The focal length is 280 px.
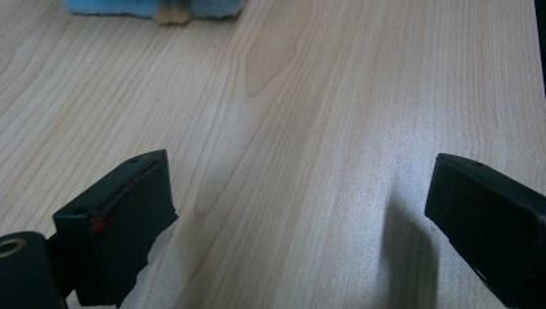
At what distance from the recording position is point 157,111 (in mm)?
125

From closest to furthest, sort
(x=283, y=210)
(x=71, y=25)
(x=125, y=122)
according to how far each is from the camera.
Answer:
(x=283, y=210) < (x=125, y=122) < (x=71, y=25)

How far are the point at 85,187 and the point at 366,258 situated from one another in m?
0.109

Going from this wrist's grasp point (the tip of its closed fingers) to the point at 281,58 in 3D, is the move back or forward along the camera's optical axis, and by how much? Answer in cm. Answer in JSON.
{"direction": "forward", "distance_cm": 2.5}

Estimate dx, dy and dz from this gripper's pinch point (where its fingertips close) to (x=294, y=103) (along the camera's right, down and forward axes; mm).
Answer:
(-1, -29, 12)

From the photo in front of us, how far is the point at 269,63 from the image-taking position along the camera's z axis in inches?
5.35

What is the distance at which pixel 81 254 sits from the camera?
0.057 meters

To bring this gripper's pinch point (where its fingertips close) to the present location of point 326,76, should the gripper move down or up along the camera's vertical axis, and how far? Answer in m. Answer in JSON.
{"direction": "up", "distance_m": 0.043}

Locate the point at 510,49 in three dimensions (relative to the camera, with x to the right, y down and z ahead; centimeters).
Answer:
(11.7, -5.1, 13.6)

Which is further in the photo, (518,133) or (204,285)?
(518,133)

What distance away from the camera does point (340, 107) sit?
0.122 m

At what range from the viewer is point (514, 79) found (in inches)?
5.00

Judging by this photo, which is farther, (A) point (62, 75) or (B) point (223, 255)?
(A) point (62, 75)

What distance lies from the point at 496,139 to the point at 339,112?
64mm

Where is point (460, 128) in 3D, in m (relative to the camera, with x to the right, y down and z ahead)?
(0.079, -0.011, 0.116)

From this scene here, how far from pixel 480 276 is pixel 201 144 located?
0.101 meters

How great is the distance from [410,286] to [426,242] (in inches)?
0.64

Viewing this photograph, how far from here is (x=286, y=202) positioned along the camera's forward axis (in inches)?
4.07

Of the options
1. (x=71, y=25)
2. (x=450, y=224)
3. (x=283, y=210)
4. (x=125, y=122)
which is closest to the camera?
(x=450, y=224)

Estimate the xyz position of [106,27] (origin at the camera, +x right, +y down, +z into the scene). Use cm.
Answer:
(-9.1, -7.0, 15.3)

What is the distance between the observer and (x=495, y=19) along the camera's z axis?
0.146 m

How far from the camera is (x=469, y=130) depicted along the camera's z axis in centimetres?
11.5

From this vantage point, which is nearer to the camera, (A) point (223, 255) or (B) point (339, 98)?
(A) point (223, 255)

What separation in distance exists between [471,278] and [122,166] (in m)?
0.113

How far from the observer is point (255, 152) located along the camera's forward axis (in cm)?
11.4

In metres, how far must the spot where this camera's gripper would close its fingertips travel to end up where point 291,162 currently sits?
0.005

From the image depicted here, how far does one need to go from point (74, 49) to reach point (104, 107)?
4.7 centimetres
